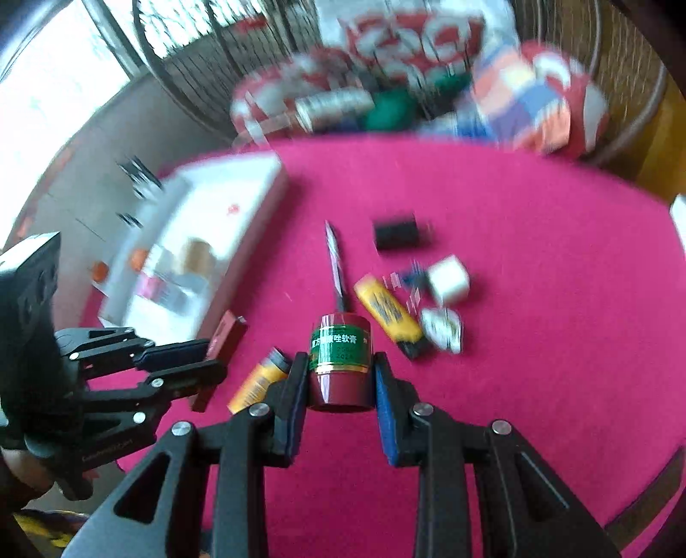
Answer this for the image: the point at x=376, y=89 closer to the camera than the red jar at x=341, y=361? (Y/N)
N
What's the range from the camera to the point at x=543, y=364, in centimeters? Number only.
16.9
Depth-wise, which is further back, the point at x=301, y=339 or the point at x=315, y=387?
point at x=301, y=339
If you stretched a string from the red jar at x=341, y=361 straight to the point at x=315, y=387, how long would it be, in centimeters? Number only.
1.6
What's farther from the viewpoint: the point at x=422, y=259 or the point at x=480, y=323?
point at x=422, y=259
What's the camera depth reading for the point at x=522, y=246, in centimeters? Number only.
21.4
I need the actual distance from the point at x=543, y=364 to the point at x=422, y=259, not the on-screen one. Answer in centimeters. Number only.
15.0
